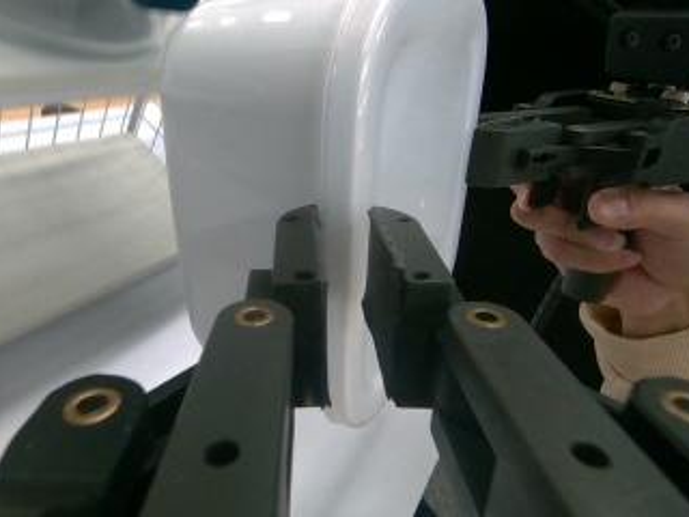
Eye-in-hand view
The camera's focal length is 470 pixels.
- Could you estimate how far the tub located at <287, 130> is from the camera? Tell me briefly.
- The tub located at <287, 130> is at a depth of 122 millimeters.
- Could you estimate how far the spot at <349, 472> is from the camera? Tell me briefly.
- The spot at <349, 472> is at a depth of 372 millimeters.
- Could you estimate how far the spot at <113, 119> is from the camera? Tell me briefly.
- The spot at <113, 119> is at a depth of 465 millimeters.
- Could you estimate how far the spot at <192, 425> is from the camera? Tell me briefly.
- The spot at <192, 425> is at a depth of 52 millimeters.
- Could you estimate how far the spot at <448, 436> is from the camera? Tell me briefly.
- The spot at <448, 436> is at a depth of 79 millimeters.
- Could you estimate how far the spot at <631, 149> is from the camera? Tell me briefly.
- The spot at <631, 149> is at a depth of 193 millimeters.
